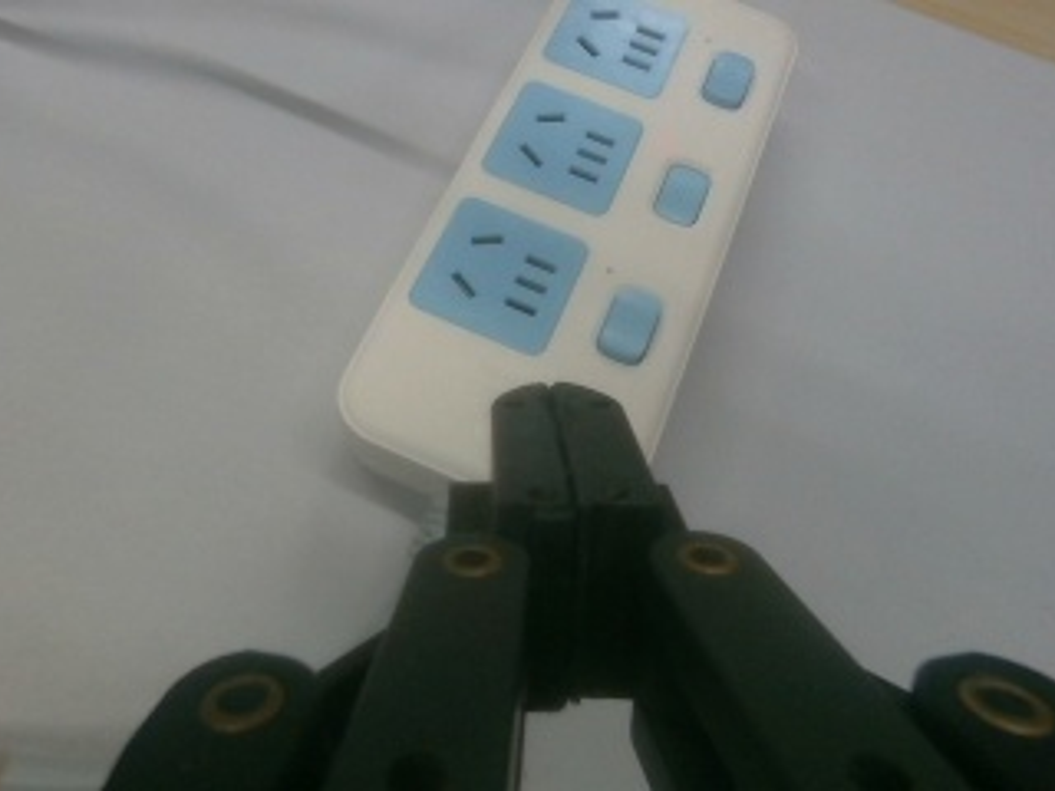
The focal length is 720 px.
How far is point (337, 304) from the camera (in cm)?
19.8
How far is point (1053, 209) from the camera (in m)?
0.228
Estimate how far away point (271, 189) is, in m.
0.210
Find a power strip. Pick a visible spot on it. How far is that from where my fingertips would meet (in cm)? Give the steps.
Where the fingertips would meet: pixel (542, 450), depth ≈ 11.2 cm
Power strip: pixel (552, 288), depth ≈ 17.0 cm
Forward = object depth − fingertip depth = 17.0 − 11.2 = 5.8 cm
Right of the fingertips ≈ 0.7 cm
Down from the fingertips ≈ -3.4 cm
Distance = √(forward² + right² + down²) = √(5.8² + 0.7² + (-3.4)²) = 6.8 cm
